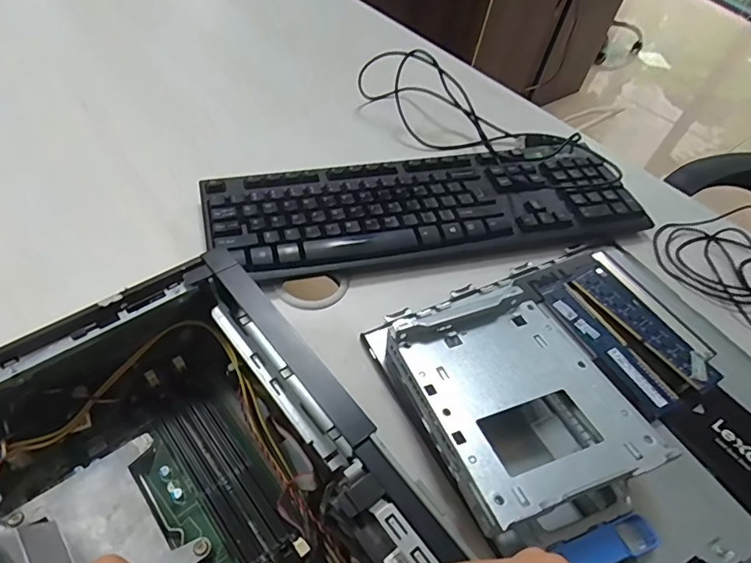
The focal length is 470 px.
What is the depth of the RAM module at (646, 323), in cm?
39.8
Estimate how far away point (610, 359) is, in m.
0.38
